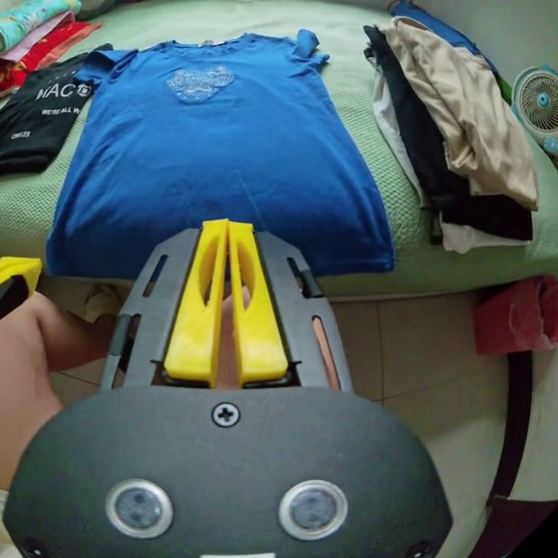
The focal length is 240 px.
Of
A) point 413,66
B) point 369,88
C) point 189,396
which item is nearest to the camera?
point 189,396

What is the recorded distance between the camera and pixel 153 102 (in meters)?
0.323

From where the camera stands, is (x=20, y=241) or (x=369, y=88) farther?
(x=369, y=88)

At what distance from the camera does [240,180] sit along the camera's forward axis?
0.289m

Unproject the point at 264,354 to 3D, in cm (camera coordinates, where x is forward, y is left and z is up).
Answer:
(7.0, 0.4, -2.2)

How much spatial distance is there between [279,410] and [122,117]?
0.485m

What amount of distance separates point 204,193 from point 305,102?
0.254m

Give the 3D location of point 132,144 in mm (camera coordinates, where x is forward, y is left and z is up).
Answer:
(291, 227, 206)

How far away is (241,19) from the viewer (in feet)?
1.720

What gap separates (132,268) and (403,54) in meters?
0.540

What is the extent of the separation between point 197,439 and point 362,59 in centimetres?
73.9

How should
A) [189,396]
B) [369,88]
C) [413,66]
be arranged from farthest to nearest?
[369,88]
[413,66]
[189,396]

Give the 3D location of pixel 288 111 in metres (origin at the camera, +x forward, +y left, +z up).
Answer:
(0.336, -0.025, 0.270)

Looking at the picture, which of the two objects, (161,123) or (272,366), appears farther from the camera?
(161,123)

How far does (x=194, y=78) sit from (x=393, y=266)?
505mm

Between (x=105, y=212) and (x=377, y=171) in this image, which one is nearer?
(x=105, y=212)

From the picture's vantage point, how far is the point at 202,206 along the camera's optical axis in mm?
280

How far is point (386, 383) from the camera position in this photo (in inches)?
29.40

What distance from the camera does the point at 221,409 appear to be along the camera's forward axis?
0.170ft

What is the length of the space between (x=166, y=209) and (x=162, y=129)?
15.8 cm

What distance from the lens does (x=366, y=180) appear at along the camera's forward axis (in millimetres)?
301

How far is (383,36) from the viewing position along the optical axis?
275mm

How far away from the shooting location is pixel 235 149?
30.2 cm
